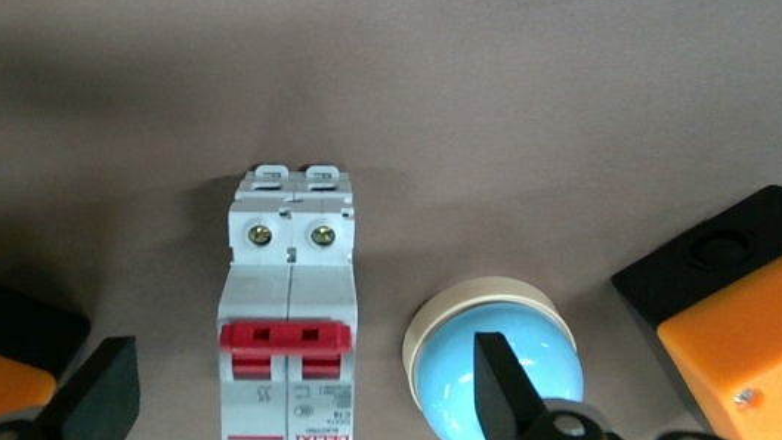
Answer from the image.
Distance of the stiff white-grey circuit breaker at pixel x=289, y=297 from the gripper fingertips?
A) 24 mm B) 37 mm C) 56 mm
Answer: A) 24 mm
